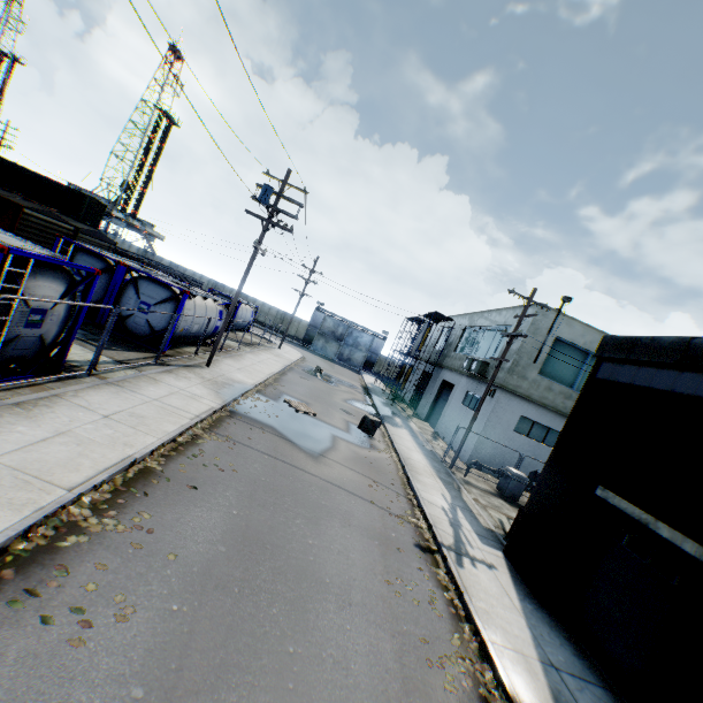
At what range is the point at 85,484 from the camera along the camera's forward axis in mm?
6173

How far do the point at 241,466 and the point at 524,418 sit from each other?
56.2ft

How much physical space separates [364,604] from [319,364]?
1368 inches

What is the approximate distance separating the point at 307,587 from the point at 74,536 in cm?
375

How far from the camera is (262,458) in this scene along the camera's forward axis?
1073 centimetres

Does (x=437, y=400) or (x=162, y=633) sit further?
(x=437, y=400)

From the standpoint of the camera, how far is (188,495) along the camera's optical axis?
7466 millimetres

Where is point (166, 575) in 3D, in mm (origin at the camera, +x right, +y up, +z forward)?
(-2734, -3320, 5350)

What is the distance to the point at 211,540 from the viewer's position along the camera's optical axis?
6.48m

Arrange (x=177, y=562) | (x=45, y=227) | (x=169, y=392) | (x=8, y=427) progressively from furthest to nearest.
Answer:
(x=45, y=227), (x=169, y=392), (x=8, y=427), (x=177, y=562)

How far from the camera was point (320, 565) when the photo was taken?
7116 millimetres

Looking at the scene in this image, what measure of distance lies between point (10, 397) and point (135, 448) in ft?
9.14

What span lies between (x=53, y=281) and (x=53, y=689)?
26.6ft

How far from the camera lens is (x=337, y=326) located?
181 feet

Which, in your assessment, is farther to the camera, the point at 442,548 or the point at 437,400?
the point at 437,400

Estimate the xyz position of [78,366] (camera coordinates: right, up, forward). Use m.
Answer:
(-8.14, -0.47, 10.92)

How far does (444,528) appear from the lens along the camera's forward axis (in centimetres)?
1096

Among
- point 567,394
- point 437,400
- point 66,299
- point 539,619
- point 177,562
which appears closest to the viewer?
point 177,562

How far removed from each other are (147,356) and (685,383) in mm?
16519

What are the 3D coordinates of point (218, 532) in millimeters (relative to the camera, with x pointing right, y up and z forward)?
(-2485, -3376, 6773)

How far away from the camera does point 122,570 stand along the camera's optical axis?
5131 mm

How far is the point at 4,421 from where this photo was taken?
687 centimetres

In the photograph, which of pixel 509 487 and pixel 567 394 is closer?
pixel 509 487
